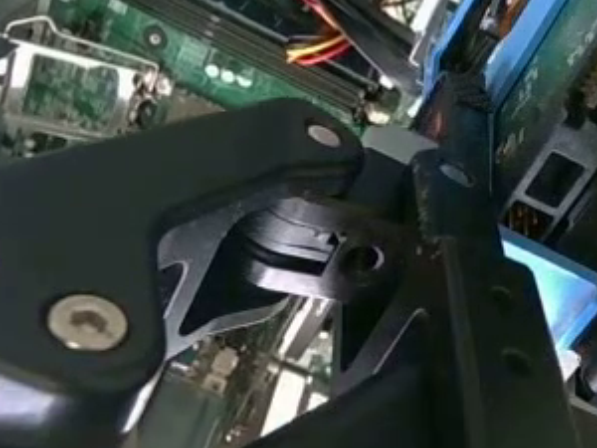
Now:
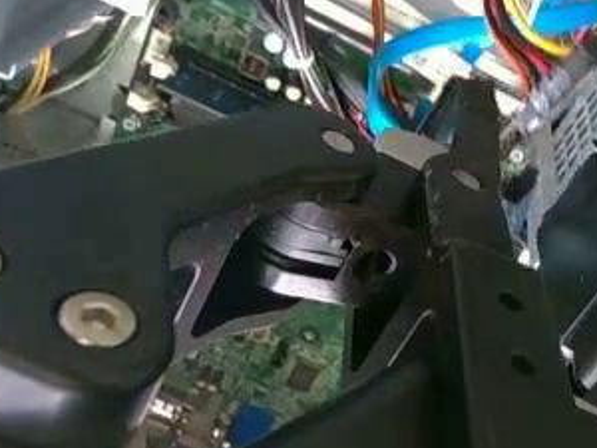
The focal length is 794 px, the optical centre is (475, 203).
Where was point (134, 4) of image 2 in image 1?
out of view
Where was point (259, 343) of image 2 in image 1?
hidden
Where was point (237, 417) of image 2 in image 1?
hidden
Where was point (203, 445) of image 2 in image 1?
hidden
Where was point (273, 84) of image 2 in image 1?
out of view
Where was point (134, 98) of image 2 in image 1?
out of view
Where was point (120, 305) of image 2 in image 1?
on the gripper
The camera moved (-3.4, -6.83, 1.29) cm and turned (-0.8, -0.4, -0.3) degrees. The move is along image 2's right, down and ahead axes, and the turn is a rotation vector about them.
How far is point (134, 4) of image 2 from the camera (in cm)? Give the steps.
In image 1: out of view, so can't triangulate
Depth ≈ 17.6 cm
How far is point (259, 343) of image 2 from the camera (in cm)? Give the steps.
In image 1: hidden, so can't triangulate
Depth ≈ 42.5 cm
